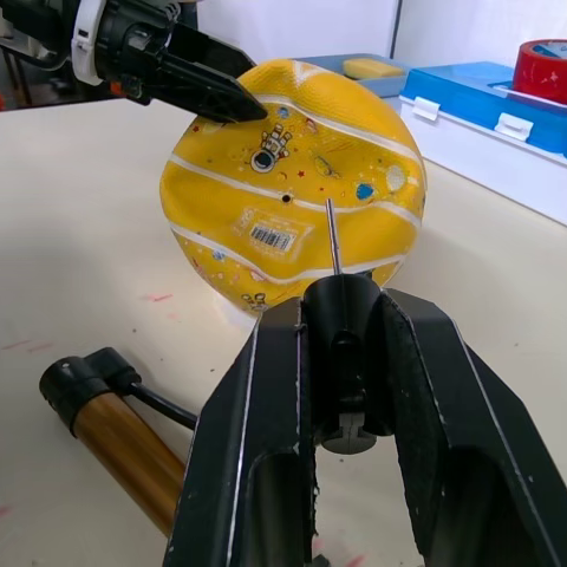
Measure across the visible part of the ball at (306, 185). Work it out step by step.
Real span ~ 15.2 cm
Edge pixels: (206, 279), (391, 107)
Span in the image = sqrt((391 - 206)**2 + (279 - 107)**2) = 253 px
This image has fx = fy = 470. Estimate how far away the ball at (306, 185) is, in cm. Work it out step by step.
Distance from the camera = focal length * real span / span in the image = 470 * 15.2 / 253 = 28.2 cm
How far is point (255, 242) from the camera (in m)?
0.291
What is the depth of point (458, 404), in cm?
6.3
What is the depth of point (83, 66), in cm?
26.9
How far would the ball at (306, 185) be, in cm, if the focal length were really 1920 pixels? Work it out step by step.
Distance from the camera = focal length * real span / span in the image = 1920 * 15.2 / 253 = 115.4 cm
